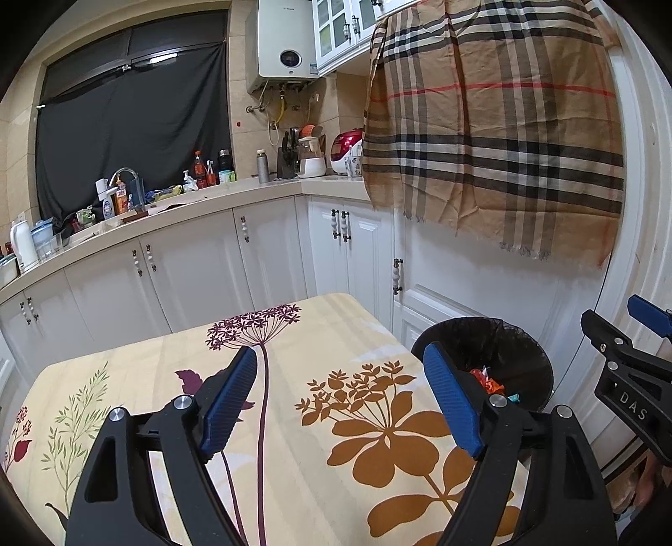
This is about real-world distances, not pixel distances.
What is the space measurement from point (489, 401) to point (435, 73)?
22.84 inches

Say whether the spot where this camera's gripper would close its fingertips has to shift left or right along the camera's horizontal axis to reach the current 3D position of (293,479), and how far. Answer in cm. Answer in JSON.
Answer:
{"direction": "left", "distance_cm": 4.1}

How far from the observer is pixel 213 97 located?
1.178 meters

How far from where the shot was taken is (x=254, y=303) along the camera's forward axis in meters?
1.220

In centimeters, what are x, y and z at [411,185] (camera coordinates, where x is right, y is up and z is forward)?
(16.9, 22.7, 56.3)

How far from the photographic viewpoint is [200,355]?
338mm

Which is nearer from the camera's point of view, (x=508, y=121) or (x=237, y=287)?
(x=508, y=121)

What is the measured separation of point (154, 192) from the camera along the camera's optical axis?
3.879ft

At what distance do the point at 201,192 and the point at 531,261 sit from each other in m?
1.609

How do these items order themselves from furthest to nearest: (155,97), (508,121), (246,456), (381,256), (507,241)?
1. (155,97)
2. (381,256)
3. (507,241)
4. (508,121)
5. (246,456)

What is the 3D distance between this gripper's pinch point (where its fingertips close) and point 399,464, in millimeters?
151

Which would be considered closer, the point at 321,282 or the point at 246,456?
the point at 246,456

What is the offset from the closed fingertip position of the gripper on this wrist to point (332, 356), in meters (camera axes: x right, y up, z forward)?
(-0.009, -0.063, 0.198)

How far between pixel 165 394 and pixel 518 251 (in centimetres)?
61.8

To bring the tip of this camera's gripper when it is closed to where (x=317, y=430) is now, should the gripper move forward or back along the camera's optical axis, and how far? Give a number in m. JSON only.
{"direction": "forward", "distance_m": 0.099}

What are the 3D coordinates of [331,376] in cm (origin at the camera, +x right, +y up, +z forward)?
(-1.0, -11.4, 29.7)

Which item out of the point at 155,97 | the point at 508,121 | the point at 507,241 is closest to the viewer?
the point at 508,121

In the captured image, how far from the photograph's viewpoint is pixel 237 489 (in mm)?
164

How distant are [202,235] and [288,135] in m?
0.818

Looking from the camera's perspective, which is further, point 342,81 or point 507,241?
point 342,81

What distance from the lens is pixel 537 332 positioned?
16.91 inches

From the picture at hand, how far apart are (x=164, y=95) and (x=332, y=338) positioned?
5.853 ft

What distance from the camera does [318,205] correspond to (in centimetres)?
108.7

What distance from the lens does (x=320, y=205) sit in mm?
1068

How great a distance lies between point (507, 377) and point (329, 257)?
2.847 ft

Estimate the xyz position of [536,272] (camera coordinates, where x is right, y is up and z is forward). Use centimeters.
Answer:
(39.4, 1.9, 40.6)

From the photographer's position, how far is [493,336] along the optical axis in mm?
464
